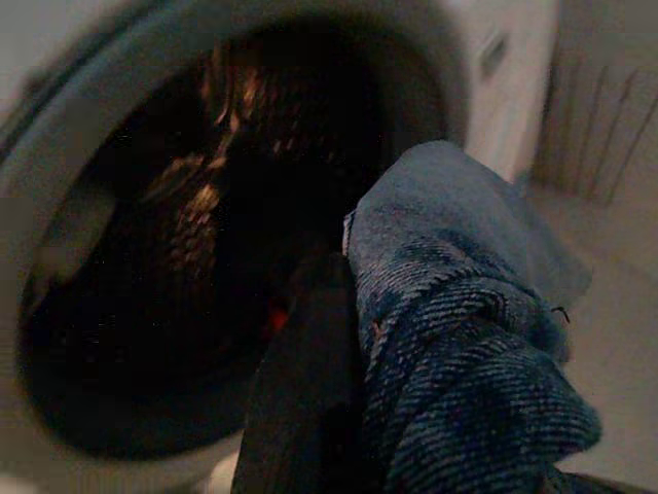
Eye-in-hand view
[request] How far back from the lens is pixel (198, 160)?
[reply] Depth: 68.1cm.
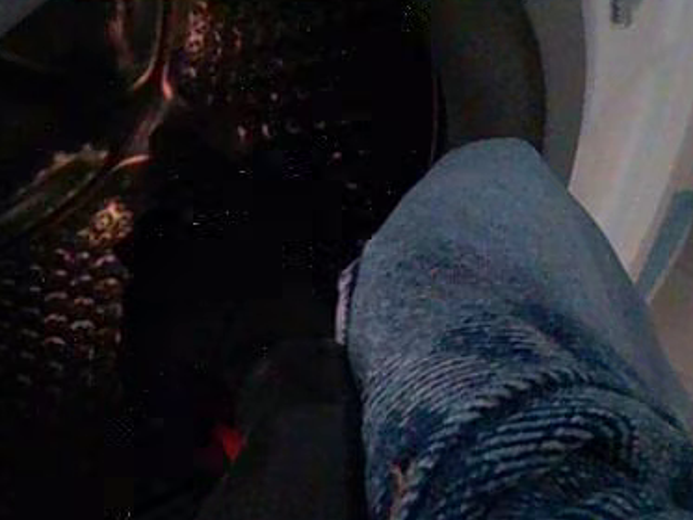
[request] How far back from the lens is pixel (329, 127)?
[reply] Depth: 58.6cm.
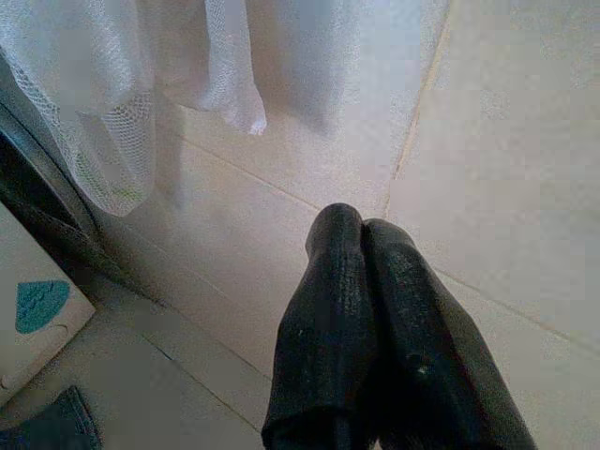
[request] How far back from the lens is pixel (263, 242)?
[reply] Depth: 40.9cm.
